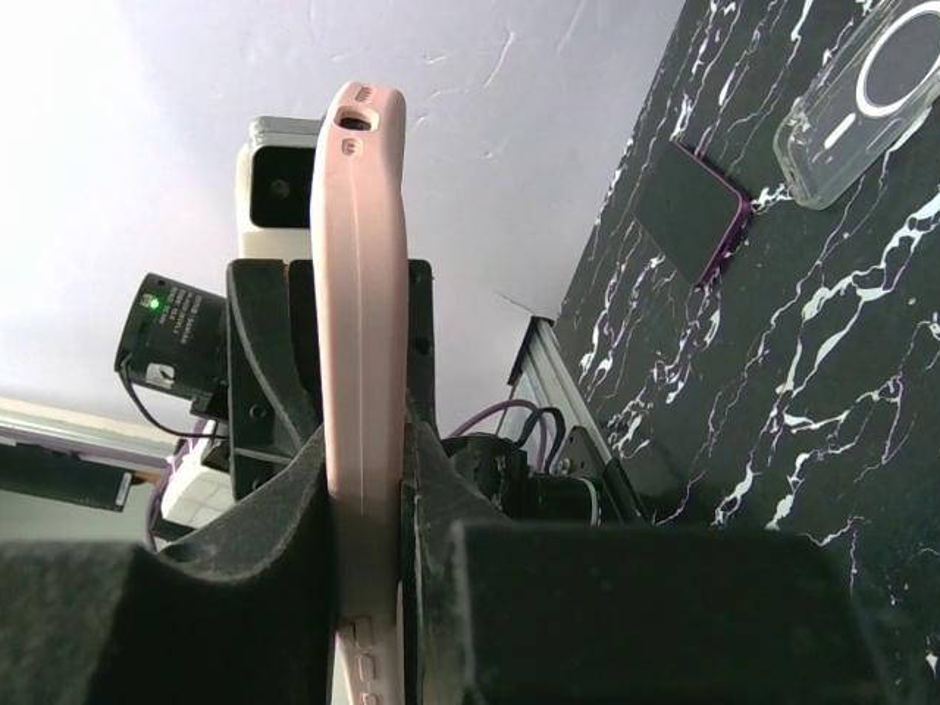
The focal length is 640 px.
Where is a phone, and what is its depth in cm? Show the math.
Position in the image: (693, 209)
Endpoints: (660, 247), (718, 173)
Span in the image = √((718 − 660)² + (247 − 173)²) = 94 px
Physical span ≈ 6.9 cm
Distance = focal length × physical span / span in the image = 640 × 6.9 / 94 = 47.0 cm
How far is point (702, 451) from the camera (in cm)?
41.1
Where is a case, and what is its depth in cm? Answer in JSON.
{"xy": [918, 37], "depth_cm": 31.6}
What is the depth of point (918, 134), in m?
0.304
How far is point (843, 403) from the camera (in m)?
0.310
